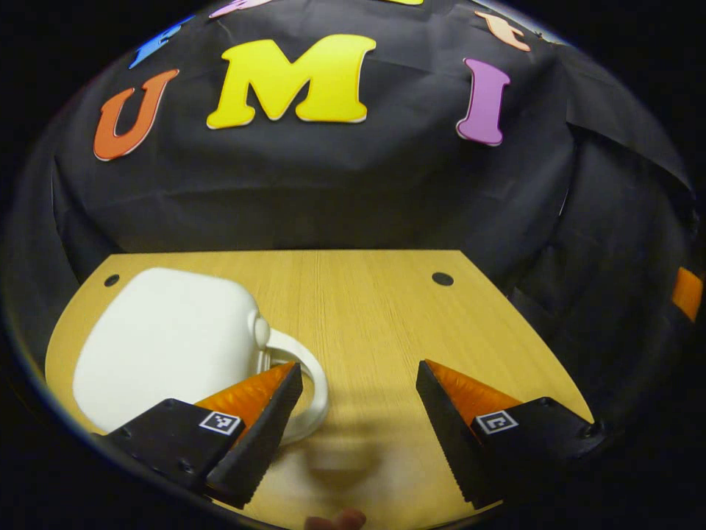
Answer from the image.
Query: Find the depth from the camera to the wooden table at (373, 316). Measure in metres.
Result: Depth: 0.349 metres.
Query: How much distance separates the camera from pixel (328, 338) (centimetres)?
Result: 30.5 centimetres.
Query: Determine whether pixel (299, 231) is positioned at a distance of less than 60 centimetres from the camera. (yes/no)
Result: Yes.
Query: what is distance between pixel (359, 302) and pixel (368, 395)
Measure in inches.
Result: Straight line: 6.9 inches.
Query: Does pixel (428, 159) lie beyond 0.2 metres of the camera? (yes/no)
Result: Yes.
